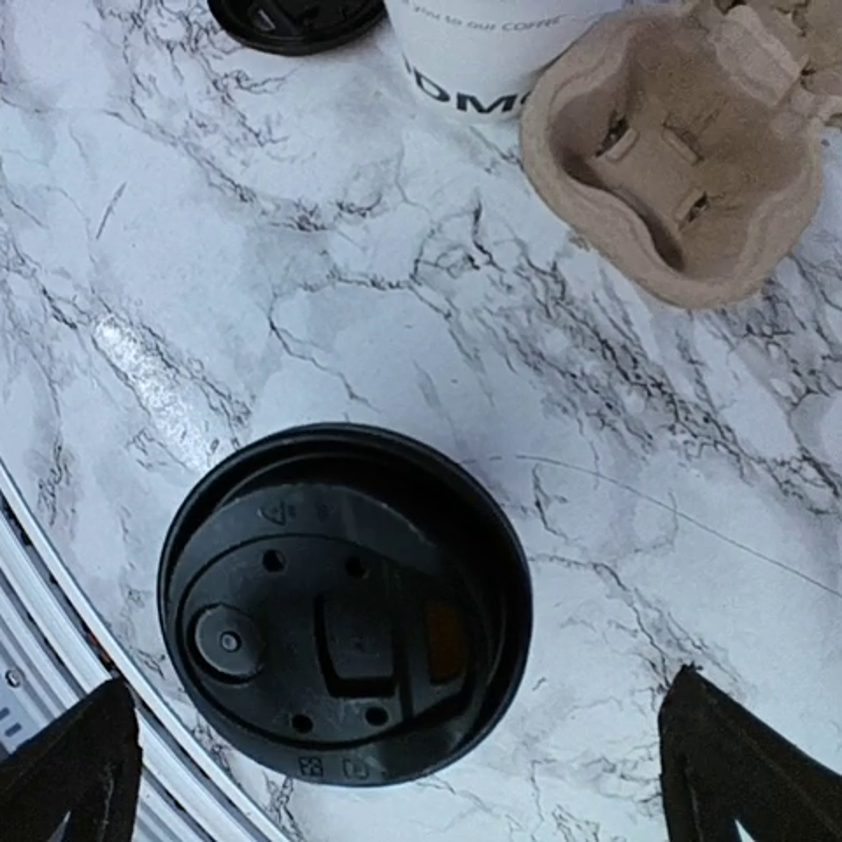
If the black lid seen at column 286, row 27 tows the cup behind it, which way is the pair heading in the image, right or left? left
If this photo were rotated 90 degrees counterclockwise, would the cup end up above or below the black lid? above
